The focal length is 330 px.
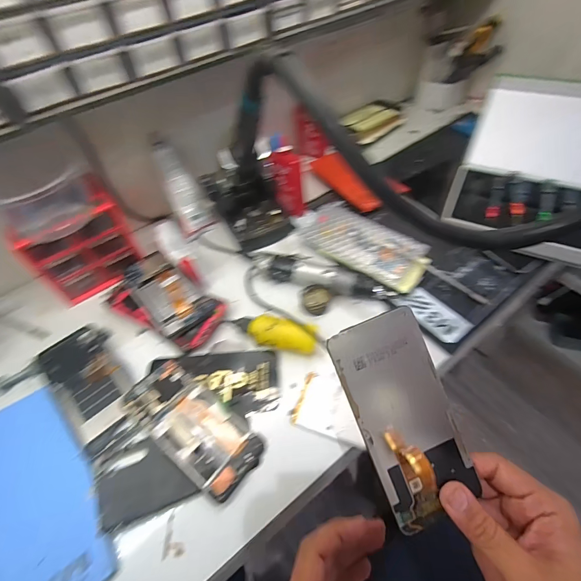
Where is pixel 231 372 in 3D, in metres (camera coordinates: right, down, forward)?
(-0.072, 0.099, 0.396)

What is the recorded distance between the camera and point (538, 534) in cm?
22.2

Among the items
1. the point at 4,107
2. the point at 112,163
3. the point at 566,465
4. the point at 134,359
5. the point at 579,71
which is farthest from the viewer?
the point at 566,465

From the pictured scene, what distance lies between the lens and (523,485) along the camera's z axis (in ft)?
0.781

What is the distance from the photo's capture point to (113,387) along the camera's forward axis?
0.387m

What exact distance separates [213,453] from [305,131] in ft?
1.857

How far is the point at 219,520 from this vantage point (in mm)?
306

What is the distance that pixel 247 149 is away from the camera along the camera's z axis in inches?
17.06

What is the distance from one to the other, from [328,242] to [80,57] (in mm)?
344

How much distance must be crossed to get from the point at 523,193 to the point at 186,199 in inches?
20.42

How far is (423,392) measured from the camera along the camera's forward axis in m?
0.249

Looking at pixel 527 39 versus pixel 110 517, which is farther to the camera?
pixel 527 39

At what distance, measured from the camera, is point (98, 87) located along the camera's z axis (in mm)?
331

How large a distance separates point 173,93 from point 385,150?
15.94 inches

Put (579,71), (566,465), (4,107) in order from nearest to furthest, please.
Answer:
(4,107)
(579,71)
(566,465)

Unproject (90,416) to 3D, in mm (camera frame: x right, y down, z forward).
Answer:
(-225, 142, 367)

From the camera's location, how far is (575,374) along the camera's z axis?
42.84 inches

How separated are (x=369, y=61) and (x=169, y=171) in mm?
526

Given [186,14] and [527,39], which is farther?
[527,39]

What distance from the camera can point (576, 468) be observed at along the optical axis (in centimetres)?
95.6

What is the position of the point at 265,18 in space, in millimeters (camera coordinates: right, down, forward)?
(-28, -314, 377)

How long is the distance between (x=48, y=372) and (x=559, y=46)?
39.24 inches

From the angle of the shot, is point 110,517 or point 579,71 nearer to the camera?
point 110,517
